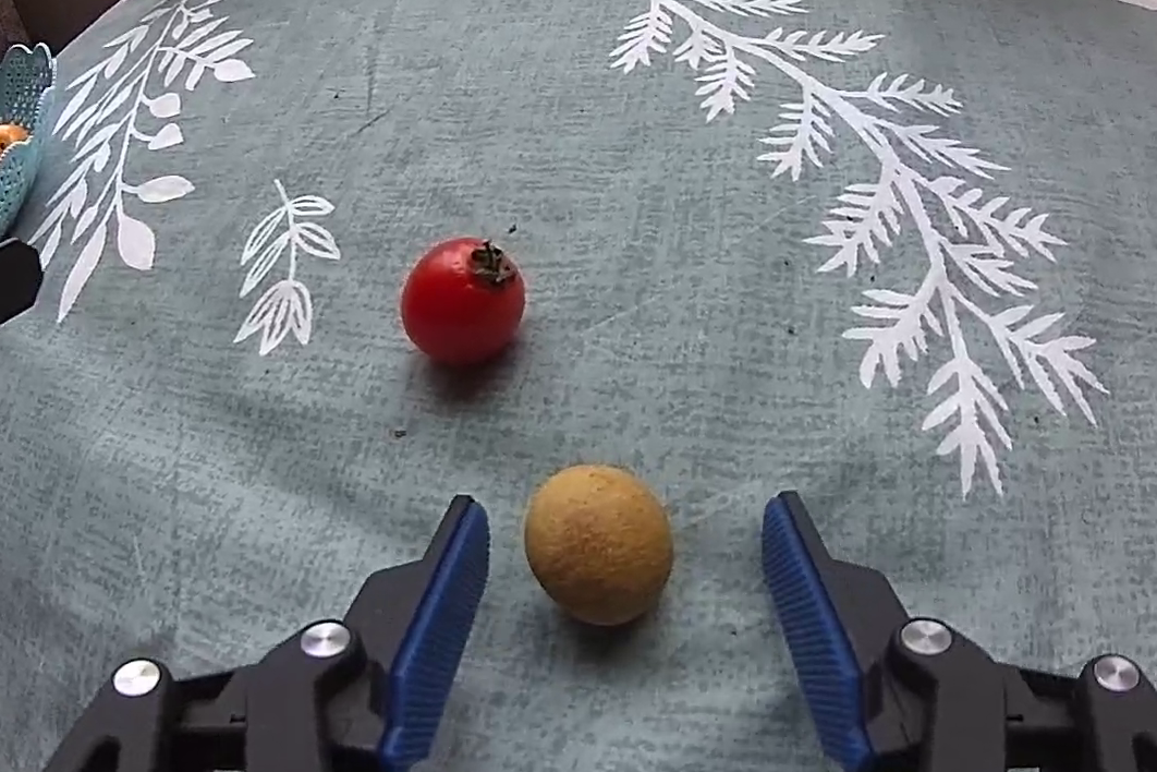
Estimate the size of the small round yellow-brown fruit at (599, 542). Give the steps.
Physical size ≈ 2.9 cm
Edge pixels: (550, 476), (651, 611)
Size in the image = √((651 - 550)² + (611 - 476)²) = 169 px
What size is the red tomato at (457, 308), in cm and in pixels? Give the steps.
Physical size ≈ 3.0 cm
Edge pixels: (418, 349), (509, 257)
Size in the image = √((509 - 418)² + (349 - 257)²) = 129 px
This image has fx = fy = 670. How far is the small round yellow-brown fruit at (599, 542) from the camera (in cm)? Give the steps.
Distance = focal length × physical size / size in the image = 670 × 2.9 / 169 = 11.5 cm
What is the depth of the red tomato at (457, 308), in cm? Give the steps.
Distance = focal length × physical size / size in the image = 670 × 3.0 / 129 = 15.6 cm
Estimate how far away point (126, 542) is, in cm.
12.9
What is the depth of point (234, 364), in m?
0.17
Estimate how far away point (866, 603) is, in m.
0.09
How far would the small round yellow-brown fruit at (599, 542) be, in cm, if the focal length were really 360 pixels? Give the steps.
Distance = focal length × physical size / size in the image = 360 × 2.9 / 169 = 6.2 cm
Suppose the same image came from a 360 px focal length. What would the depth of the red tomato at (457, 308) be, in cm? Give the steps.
Distance = focal length × physical size / size in the image = 360 × 3.0 / 129 = 8.4 cm
